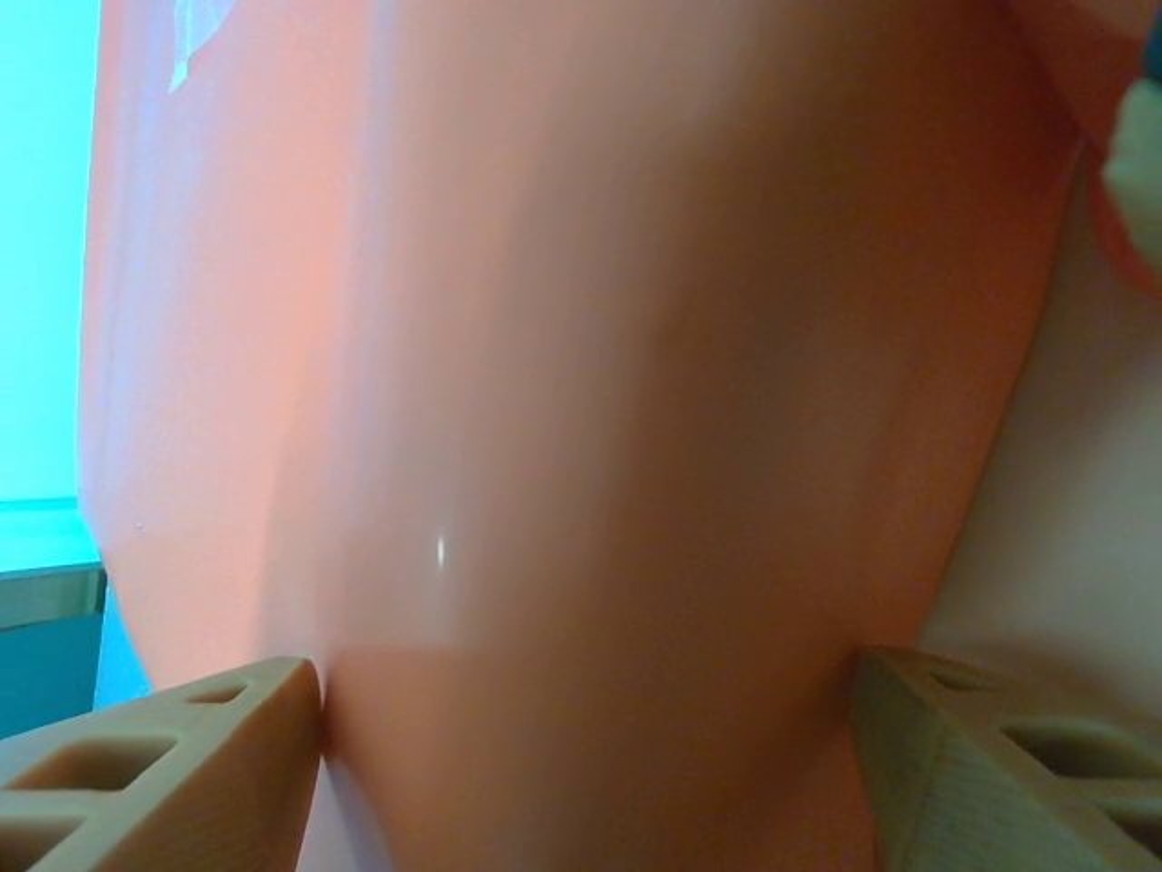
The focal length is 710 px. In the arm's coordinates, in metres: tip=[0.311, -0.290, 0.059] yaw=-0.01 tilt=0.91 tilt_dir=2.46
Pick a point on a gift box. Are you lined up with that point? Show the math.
Gift box: pixel (600, 473)
Going straight down, the gripper lands at: (579, 689)
Gap right in the image ≈ 0.020 m
Gap up in the image ≈ 0.028 m
Image right, in the arm's axes = (cos(yaw), sin(yaw)) = (cos(-0.01), sin(-0.01)) = (1.000, -0.010)
Image up, in the arm's axes = (-sin(yaw), cos(yaw)) = (0.010, 1.000)
Move = gap right × image right + gap up × image up = 0.020 × (1.000, -0.010) + 0.028 × (0.010, 1.000) = (0.020, 0.028) m
New position = tip + move = (0.311, -0.290) + (0.020, 0.028) = (0.331, -0.262) m
Length of the move = √(0.020² + 0.028²) = 0.034 m
Lined up (within 0.02 m)? 0.034 ≥ 0.02, so no
